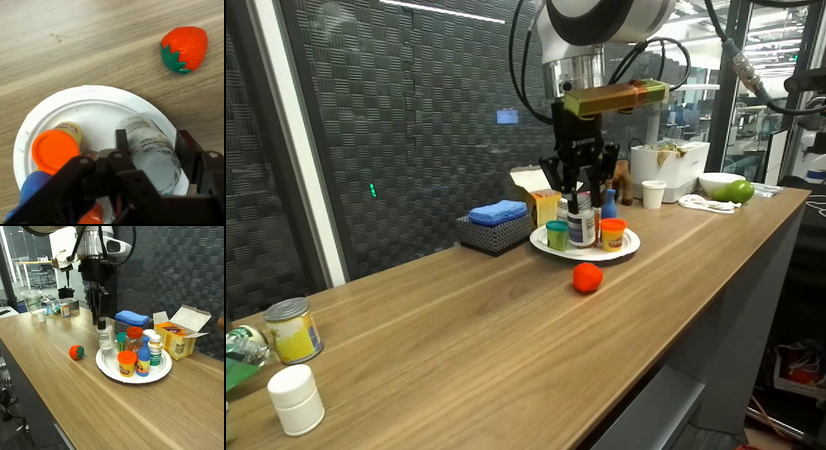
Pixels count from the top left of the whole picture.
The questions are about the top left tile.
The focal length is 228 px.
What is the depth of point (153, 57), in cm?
25.7
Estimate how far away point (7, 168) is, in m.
0.317
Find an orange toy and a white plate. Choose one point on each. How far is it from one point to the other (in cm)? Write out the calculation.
Orange toy: pixel (186, 48), depth ~ 21.2 cm
White plate: pixel (97, 93), depth ~ 25.4 cm
Difference in the image plane ~ 9.3 cm
Depth difference = 25.4 - 21.2 = 4.2 cm
Straight-line distance = sqrt(difference in the image plane**2 + depth difference**2) = sqrt(9.3**2 + 4.2**2) = 10.2 cm
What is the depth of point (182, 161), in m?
0.153
